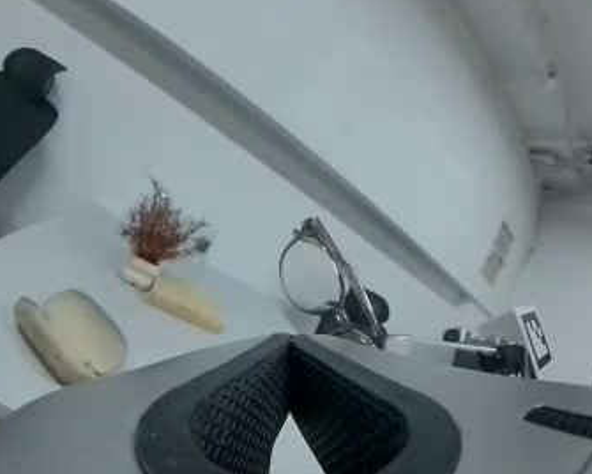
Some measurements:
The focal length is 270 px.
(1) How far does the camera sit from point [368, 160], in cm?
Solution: Estimated at 131.1 cm.
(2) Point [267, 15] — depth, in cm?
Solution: Point [267, 15] sits about 92.2 cm away.
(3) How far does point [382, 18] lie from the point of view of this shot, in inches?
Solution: That's 44.9 in.
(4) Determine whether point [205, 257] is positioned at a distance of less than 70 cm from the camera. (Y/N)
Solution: N
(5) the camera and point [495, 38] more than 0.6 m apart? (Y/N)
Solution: Y
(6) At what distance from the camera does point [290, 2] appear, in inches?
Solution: The depth is 37.0 in.
